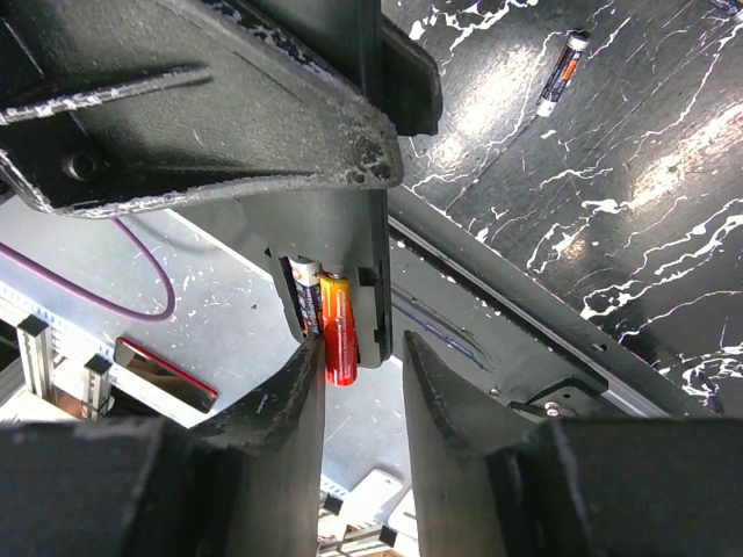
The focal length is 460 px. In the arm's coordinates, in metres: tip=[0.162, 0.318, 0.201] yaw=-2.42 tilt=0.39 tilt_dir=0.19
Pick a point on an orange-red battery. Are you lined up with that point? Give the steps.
Orange-red battery: pixel (339, 327)
Where the gripper would land: (370, 342)
Gap right in the image ≈ -0.007 m
Gap up in the image ≈ 0.014 m
Image right, in the arm's axes = (cos(yaw), sin(yaw)) = (cos(-2.42), sin(-2.42)) = (-0.751, -0.661)
Image up, in the arm's axes = (-sin(yaw), cos(yaw)) = (0.661, -0.751)
Move = gap right × image right + gap up × image up = -0.007 × (-0.751, -0.661) + 0.014 × (0.661, -0.751) = (0.015, -0.006) m
Target = tip + move = (0.162, 0.318) + (0.015, -0.006) = (0.177, 0.312) m
Distance to move = √(0.015² + (-0.006)²) = 0.016 m
Lined up (within 0.02 m)? 0.016 < 0.02, so yes
